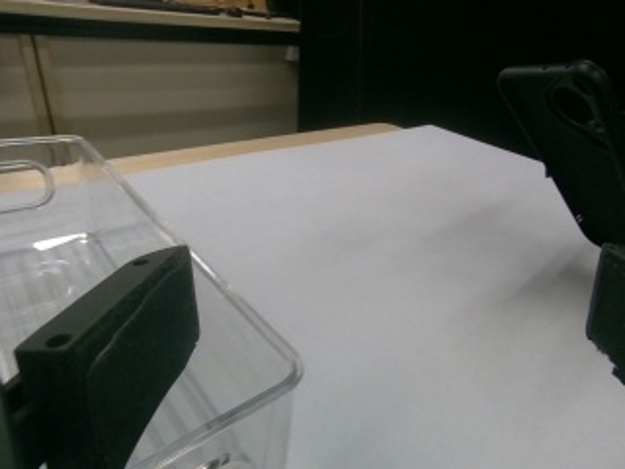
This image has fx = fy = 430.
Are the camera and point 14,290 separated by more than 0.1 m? Yes
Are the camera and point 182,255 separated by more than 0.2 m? No
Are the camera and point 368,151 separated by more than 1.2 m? No
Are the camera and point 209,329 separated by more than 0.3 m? No
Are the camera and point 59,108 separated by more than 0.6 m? Yes
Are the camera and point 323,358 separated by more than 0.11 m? Yes
